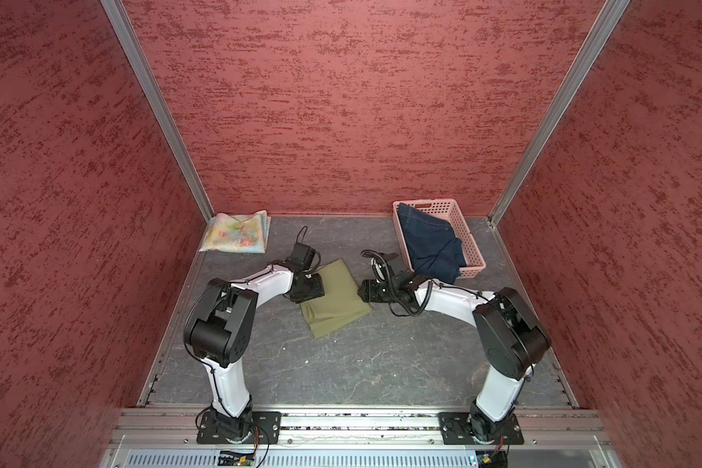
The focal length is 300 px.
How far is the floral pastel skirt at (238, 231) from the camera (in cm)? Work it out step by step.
Endpoints: (205, 231), (270, 231)
Physical span ≈ 23.9 cm
Span in the image = 270 − 205 = 65 px
Distance from the camera = focal length × physical span / span in the image = 300 × 23.9 / 65 = 110.3 cm
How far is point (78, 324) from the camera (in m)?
0.64
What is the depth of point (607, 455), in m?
0.74
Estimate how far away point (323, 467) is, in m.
0.71
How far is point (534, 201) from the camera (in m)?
1.04
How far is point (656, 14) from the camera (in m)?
0.65
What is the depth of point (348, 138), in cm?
99.2
